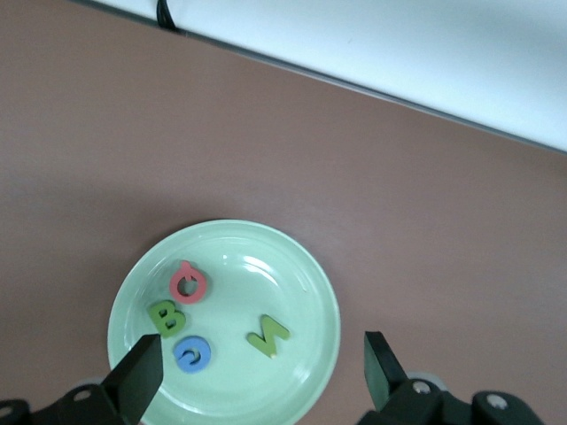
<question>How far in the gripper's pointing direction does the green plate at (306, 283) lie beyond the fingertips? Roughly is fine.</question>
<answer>~15cm.</answer>
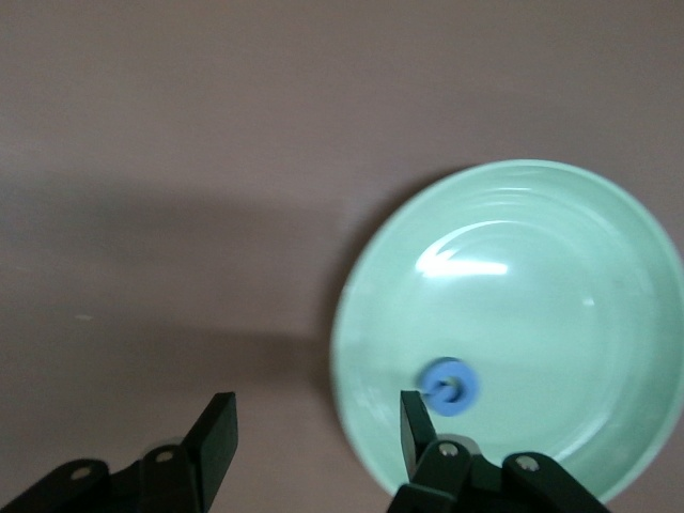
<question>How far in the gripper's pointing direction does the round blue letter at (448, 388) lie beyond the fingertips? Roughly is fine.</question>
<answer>~6cm.</answer>
